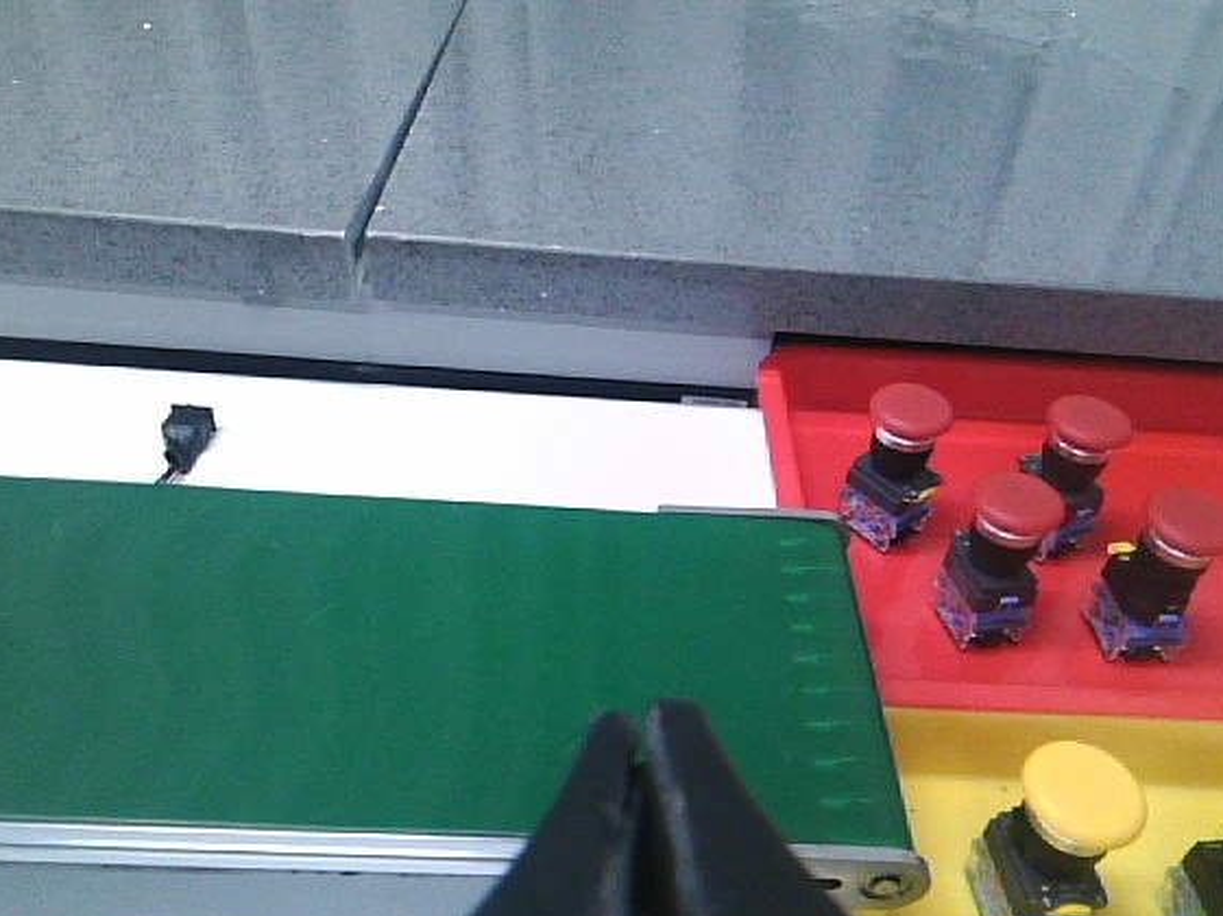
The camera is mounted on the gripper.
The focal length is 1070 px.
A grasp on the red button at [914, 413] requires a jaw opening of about 3.6 centimetres.
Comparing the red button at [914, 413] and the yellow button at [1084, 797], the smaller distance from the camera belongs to the yellow button.
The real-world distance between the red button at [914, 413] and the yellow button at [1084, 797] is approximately 20.1 centimetres.
